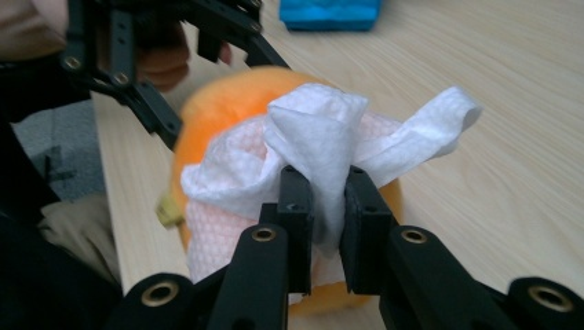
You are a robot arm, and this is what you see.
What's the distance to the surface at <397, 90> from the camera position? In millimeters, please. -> Estimated at 278 millimeters.
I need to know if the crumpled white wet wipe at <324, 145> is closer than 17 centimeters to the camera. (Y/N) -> Y.
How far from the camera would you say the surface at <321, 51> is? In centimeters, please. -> 33.2 centimeters.
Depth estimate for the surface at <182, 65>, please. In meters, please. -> Around 0.228 meters.
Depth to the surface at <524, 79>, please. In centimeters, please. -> The camera is 26.5 centimeters from the surface at <524, 79>.
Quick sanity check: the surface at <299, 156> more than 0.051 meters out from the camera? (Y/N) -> Y.
